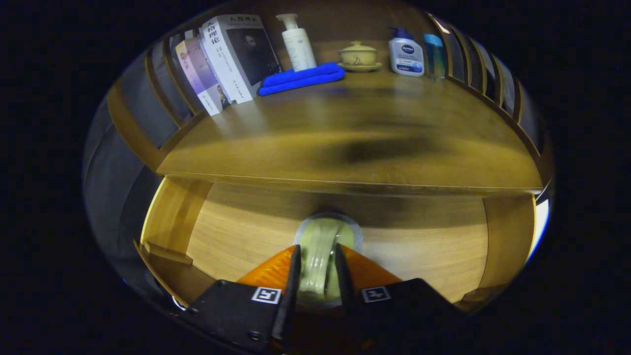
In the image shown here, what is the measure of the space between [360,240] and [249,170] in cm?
12.7

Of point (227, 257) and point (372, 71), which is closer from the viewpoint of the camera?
point (227, 257)

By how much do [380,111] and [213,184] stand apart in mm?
310

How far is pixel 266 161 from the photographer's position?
0.10 metres

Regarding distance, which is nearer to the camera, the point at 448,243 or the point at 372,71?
the point at 448,243

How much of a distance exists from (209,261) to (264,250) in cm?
11.1

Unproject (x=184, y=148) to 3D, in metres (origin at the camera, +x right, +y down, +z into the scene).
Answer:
(-0.206, -0.062, 0.176)

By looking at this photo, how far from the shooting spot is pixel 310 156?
3.87 inches

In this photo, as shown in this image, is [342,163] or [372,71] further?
[372,71]

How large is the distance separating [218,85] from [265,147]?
232 mm

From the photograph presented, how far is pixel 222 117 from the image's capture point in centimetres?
19.9

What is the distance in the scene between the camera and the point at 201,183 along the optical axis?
244mm

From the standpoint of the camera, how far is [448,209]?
0.15 meters

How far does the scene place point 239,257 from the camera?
17.6cm

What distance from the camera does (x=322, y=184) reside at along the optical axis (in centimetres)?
8.6

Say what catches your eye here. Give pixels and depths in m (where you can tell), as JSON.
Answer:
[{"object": "white lotion bottle", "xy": [405, 53]}, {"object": "white pump bottle", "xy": [298, 44]}, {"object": "wooden countertop", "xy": [305, 133], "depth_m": 0.115}, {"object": "lidded yellow tea bowl", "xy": [358, 56]}, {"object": "countertop stand leaning books", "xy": [231, 59]}, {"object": "blue-capped bottle", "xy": [435, 55]}]

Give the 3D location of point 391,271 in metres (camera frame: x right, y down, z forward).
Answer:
(0.076, 0.105, 0.133)

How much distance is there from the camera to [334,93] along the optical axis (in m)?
0.16
